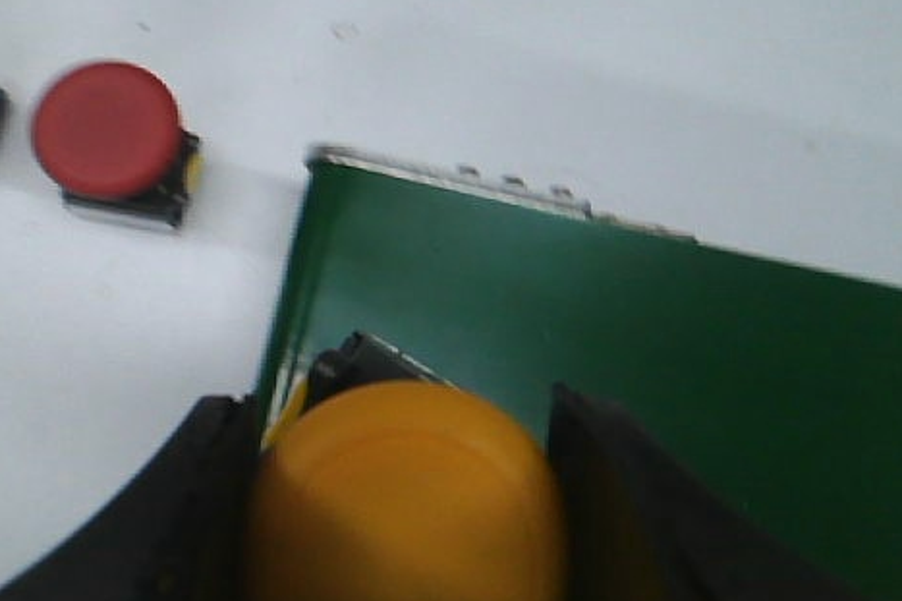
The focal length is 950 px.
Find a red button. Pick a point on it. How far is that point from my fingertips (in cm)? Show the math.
Where the fingertips would meet: at (396, 517), depth ~ 11.6 cm
Red button: at (109, 136), depth ~ 25.1 cm
Ahead = object depth - fingertip depth = 25.1 - 11.6 = 13.5 cm
Right of the fingertips ~ -7.6 cm
Down from the fingertips ~ -6.2 cm
Straight-line distance = sqrt(ahead**2 + right**2 + down**2) = sqrt(13.5**2 + (-7.6)**2 + (-6.2)**2) = 16.7 cm
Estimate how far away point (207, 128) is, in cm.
33.1
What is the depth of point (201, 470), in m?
0.09
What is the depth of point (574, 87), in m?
0.35
